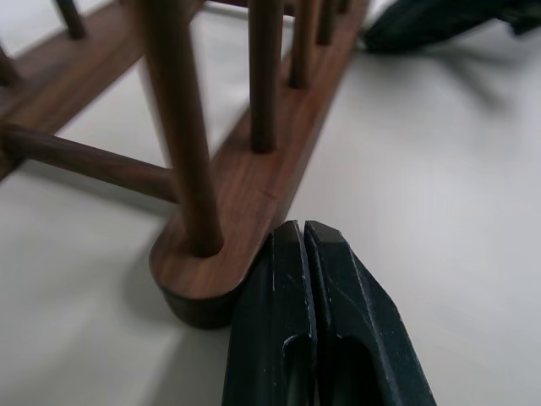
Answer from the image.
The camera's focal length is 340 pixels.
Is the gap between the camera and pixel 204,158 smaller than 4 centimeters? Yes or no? no
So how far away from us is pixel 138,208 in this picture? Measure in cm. 11.0 centimeters
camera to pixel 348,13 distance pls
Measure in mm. 173 millimeters
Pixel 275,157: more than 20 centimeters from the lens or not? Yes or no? no
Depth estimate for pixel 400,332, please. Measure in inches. 2.4 inches
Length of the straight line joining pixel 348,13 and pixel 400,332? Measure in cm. 16.8 centimeters
